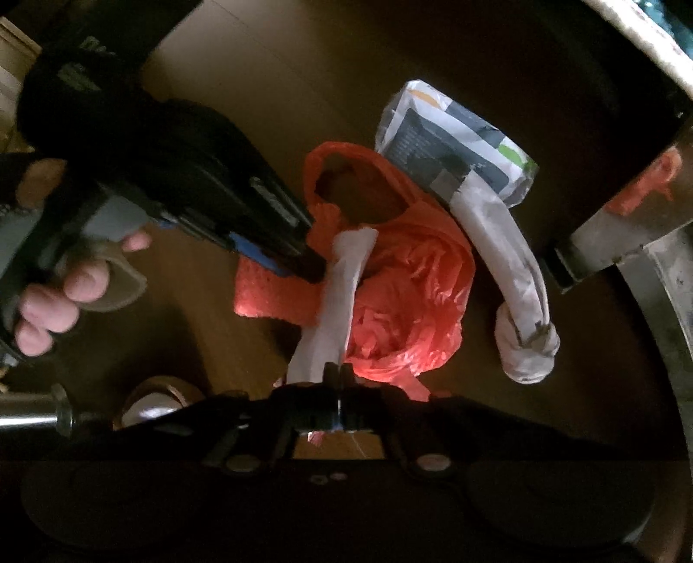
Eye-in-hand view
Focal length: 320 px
Input: how far away is the spot at (80, 352) from the camera in this shot
Output: 30.9 cm
Input: From the camera's point of view, how much farther is the printed wrapper near (459, 142) than the spot at (336, 506)?
Output: 14.8 cm
Input: Can you tell how far the spot at (306, 108) is from the camera?
Output: 28.2 cm
Input: For this image, is the spot at (227, 319) less than 10 cm away from the camera?
Output: no
Input: Looking at this photo, what's the depth of the spot at (326, 143)?
Output: 23.8 cm
Input: What is the distance between the camera and the spot at (80, 409)?
Output: 30.0 cm
Input: Quick check: how far is the spot at (80, 352) from the printed wrapper near (459, 142)?
Output: 46.4 cm
Input: What distance separates the spot at (431, 344) from the camera?
Output: 19.0 cm
